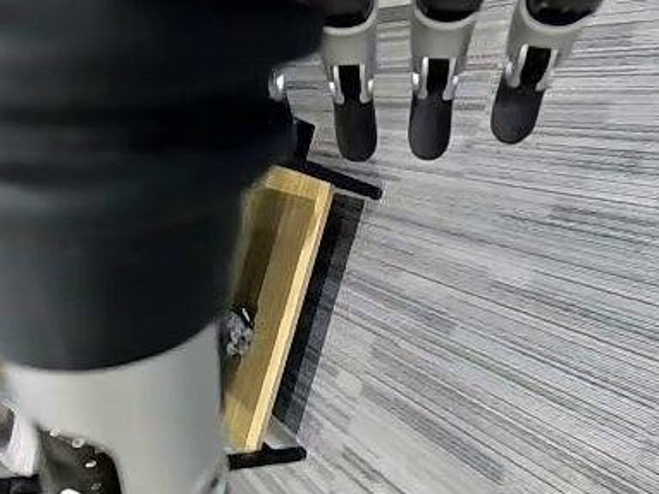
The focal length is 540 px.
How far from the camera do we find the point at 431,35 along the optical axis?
13.8cm

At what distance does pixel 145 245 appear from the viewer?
56mm

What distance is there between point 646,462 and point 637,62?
19.03 inches

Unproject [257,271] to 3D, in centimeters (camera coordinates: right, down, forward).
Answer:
(-13.8, 4.7, 103.4)

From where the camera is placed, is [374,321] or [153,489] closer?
[153,489]

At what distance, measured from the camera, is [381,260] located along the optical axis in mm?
951

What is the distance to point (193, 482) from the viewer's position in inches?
3.00

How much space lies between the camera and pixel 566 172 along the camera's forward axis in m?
0.735

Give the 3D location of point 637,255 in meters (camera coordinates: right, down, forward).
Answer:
(0.370, 0.011, 0.651)

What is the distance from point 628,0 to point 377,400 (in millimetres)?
680

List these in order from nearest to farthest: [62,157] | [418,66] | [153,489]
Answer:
[62,157], [153,489], [418,66]

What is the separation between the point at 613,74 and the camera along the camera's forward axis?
71.2 cm

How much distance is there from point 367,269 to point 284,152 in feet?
2.994

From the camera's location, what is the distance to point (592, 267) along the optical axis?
685 mm

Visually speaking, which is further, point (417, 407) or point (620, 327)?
point (417, 407)

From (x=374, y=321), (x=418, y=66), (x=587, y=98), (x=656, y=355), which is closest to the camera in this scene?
(x=418, y=66)

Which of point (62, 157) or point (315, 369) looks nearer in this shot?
point (62, 157)

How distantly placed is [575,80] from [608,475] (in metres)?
0.511

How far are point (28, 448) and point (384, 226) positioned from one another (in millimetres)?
631

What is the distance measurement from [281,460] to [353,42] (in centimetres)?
95.9

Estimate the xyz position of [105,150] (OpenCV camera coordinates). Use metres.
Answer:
(-0.020, -0.009, 0.049)

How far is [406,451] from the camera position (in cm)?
83.8

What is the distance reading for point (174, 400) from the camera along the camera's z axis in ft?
0.222
